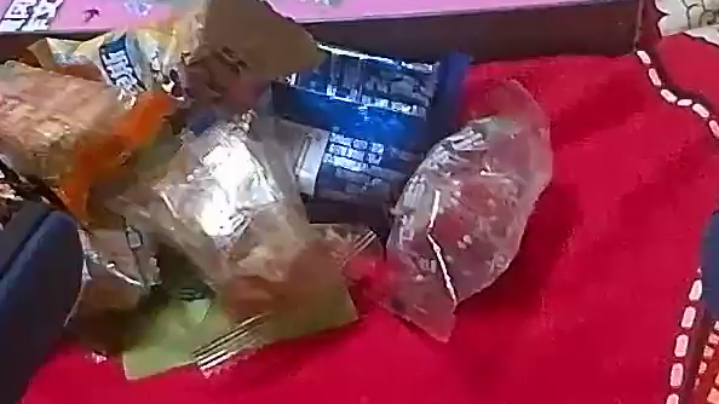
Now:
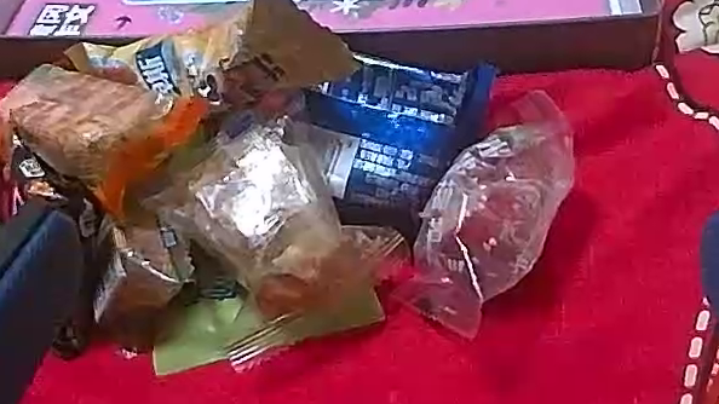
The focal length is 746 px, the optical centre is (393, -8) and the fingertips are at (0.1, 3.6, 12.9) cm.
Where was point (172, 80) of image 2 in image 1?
[136, 75]
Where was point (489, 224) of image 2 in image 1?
[462, 221]
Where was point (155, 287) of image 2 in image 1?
[121, 290]
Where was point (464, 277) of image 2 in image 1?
[437, 276]
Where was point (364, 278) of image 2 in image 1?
[335, 278]
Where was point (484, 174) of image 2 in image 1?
[458, 168]
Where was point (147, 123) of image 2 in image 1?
[108, 121]
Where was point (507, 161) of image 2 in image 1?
[482, 154]
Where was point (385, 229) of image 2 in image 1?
[356, 226]
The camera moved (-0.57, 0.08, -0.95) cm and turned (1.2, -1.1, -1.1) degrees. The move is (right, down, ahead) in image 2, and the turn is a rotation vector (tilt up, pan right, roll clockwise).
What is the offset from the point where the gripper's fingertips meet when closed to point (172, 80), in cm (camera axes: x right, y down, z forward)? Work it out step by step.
Same point in image 1: (136, 75)
Lens distortion: too large to triangulate
Depth by eye ≈ 25.6 cm
Right of the camera ≈ -7.9 cm
Down from the camera ≈ 3.1 cm
Offset = (right, down, depth) − fingertips = (-7.9, 3.1, 25.6) − (0.1, 3.6, 12.9) = (-8.0, -0.5, 12.7) cm
Is that point where the fingertips would close? no
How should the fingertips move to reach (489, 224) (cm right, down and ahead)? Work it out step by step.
Same point in image 1: (462, 221)
Lens distortion: small
With the camera's turn undone = (462, 221) rotated by (-1.2, 1.1, 1.1) degrees = (472, 240)
Parallax in x = 472 − 489 = -17 px
Pixels from centre = 472 − 393 = 79 px
Depth = (focal length × move right − pixels from centre × move ahead) / parallax = (746 × (-0.57) − 79 × (-0.95)) / (-17) = (-425.22 − (-75.05)) / (-17) = -350.17 / (-17) = 20.6 cm
Right of the camera ≈ 2.8 cm
Down from the camera ≈ 6.7 cm
Offset = (right, down, depth) − fingertips = (2.8, 6.7, 20.6) − (0.1, 3.6, 12.9) = (2.7, 3.1, 7.7) cm
Is that point where the fingertips would close? no
